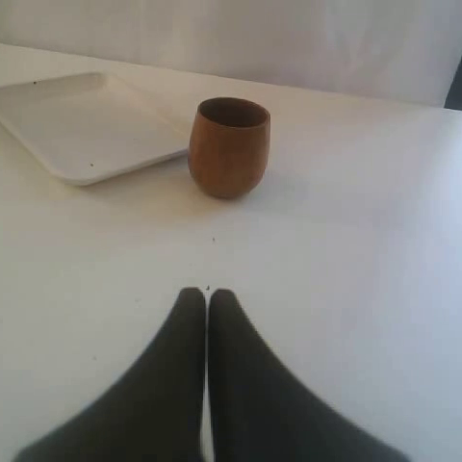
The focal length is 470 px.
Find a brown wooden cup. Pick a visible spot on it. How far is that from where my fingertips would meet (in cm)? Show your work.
Where the fingertips would meet: pixel (208, 344), depth ~ 12.0 cm
Brown wooden cup: pixel (229, 139), depth ~ 39.7 cm
Forward = object depth - fingertip depth = 39.7 - 12.0 = 27.7 cm
Right of the fingertips ~ 2.1 cm
Down from the fingertips ~ -9.4 cm
Distance = sqrt(forward**2 + right**2 + down**2) = sqrt(27.7**2 + 2.1**2 + (-9.4)**2) = 29.3 cm
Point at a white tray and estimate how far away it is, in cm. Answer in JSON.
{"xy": [89, 125], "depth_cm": 54.1}
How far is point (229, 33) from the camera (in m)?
0.693
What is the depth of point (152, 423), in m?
0.063
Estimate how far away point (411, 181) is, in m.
0.506
